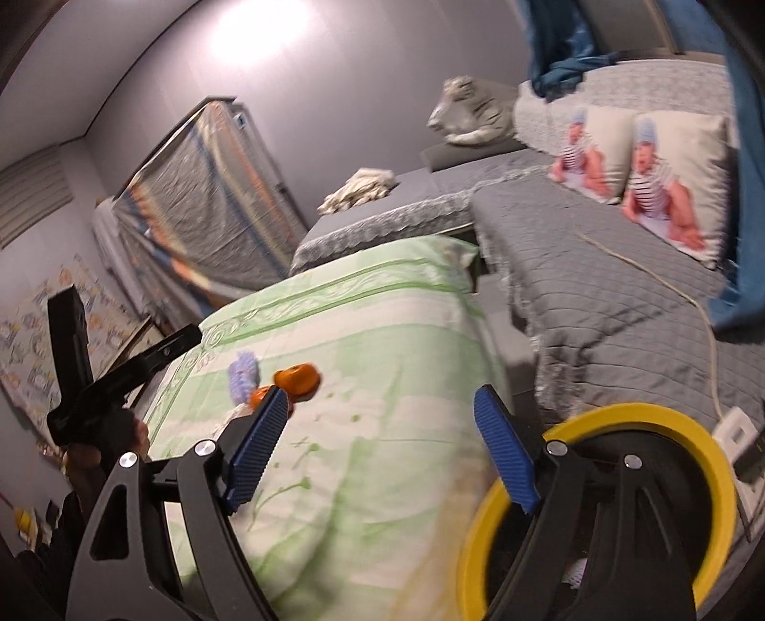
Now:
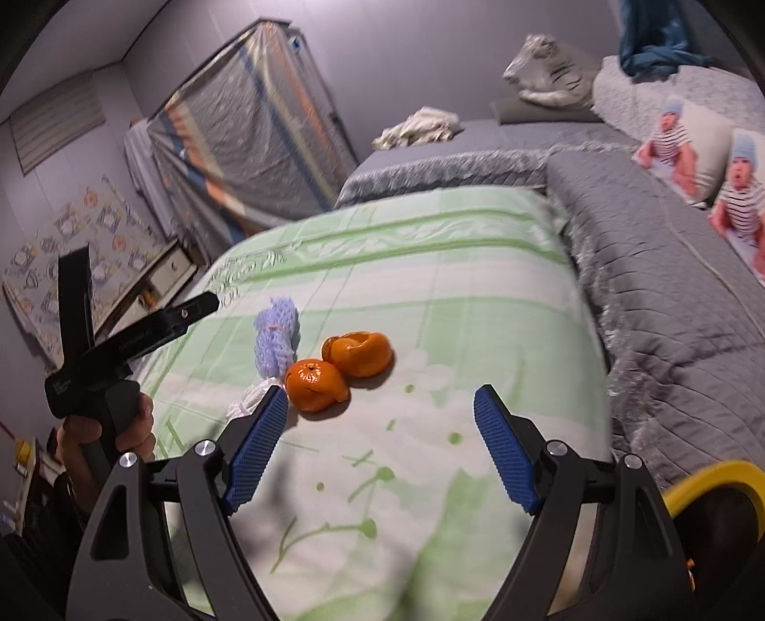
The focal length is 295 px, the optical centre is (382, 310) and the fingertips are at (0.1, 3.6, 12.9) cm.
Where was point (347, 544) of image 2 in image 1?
[293, 497]
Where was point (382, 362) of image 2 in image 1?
[311, 381]
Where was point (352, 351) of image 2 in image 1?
[290, 376]
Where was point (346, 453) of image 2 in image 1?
[291, 440]
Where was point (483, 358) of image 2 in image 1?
[376, 367]
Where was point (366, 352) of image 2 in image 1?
[300, 376]
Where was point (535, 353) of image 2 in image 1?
[412, 357]
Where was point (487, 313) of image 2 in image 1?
[380, 338]
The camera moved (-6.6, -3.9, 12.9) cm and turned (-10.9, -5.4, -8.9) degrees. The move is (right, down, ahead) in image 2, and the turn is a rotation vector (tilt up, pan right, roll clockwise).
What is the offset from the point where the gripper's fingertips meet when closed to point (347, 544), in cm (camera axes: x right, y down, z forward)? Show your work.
Same point in image 1: (293, 497)
Lens distortion: too large to triangulate
Estimated depth ≈ 15.9 cm
Right of the camera ≈ -2.5 cm
Down from the camera ≈ 16.7 cm
Offset = (right, down, depth) − fingertips = (-2.5, 16.7, 15.9) − (0.1, 3.6, 12.9) = (-2.6, 13.1, 3.0) cm
Between the fingers? no
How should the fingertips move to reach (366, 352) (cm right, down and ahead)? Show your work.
Same point in image 1: (300, 376)
Lens distortion: too large to triangulate
Estimated depth ≈ 26.0 cm
Right of the camera = (x − centre x) × depth ÷ focal length = (366 − 382) × 26.0 ÷ 295 = -1.4 cm
Down from the camera = (y − centre y) × depth ÷ focal length = (352 − 310) × 26.0 ÷ 295 = 3.7 cm
Offset = (right, down, depth) − fingertips = (-1.4, 3.7, 26.0) − (0.1, 3.6, 12.9) = (-1.5, 0.1, 13.1) cm
Between the fingers? no
